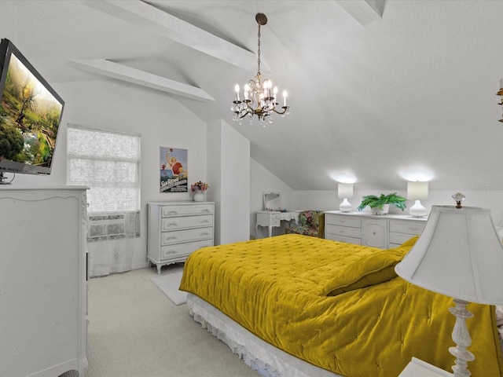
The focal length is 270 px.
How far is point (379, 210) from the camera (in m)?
4.527
